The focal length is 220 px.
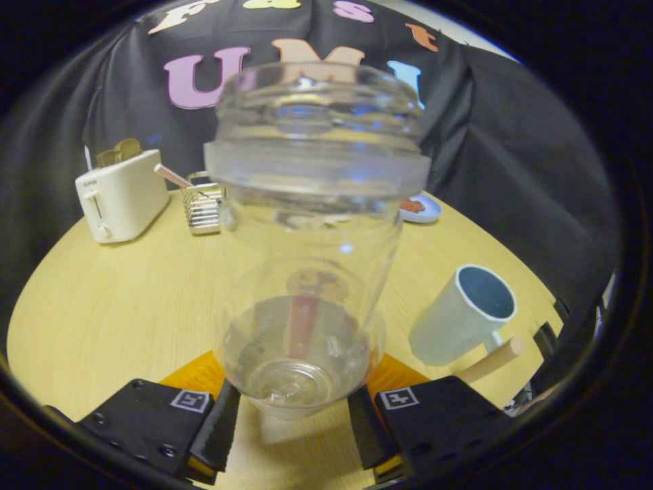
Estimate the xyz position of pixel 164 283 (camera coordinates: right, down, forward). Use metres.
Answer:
(-0.219, 0.059, 0.241)

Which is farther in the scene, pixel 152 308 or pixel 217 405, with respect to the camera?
pixel 152 308

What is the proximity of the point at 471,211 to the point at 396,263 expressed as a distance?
942 millimetres

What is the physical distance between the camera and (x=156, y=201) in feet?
1.223

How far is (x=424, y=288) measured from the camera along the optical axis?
293 millimetres

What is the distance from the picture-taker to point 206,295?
0.239m

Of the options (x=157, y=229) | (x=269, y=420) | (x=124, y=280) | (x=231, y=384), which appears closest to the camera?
(x=231, y=384)

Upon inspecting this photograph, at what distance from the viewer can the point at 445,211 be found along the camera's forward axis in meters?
0.618

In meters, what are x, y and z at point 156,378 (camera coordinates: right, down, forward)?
(-0.152, 0.143, 0.123)

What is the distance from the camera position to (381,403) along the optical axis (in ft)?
0.210

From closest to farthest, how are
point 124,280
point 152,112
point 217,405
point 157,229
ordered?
point 217,405
point 124,280
point 157,229
point 152,112

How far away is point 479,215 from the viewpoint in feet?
3.066

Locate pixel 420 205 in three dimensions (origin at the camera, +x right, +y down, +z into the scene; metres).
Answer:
(0.252, -0.122, 0.553)

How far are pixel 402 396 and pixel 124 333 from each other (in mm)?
280

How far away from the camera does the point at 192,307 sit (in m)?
0.217

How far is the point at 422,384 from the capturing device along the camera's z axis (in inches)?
2.83

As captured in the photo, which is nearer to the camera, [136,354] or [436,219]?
[136,354]

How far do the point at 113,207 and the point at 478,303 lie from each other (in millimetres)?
545

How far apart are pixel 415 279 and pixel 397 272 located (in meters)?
0.031

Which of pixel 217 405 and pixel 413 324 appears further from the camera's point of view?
pixel 413 324

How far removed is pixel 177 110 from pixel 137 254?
0.603 meters

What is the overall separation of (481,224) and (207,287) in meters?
1.186

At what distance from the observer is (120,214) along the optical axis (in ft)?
0.838
